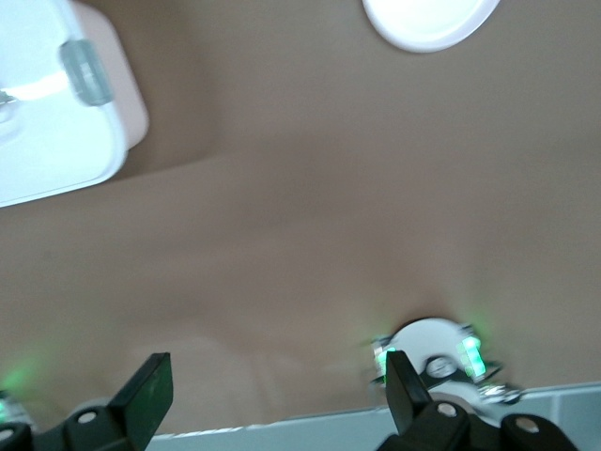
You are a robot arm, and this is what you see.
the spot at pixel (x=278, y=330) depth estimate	29 in.
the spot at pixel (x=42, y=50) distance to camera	15 in.
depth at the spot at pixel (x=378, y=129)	22 in.
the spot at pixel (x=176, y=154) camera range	23 in.
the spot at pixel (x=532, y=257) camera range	25 in.
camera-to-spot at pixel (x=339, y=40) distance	20 in.
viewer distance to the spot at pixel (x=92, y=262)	27 in.
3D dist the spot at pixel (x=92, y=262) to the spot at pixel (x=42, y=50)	16 in.
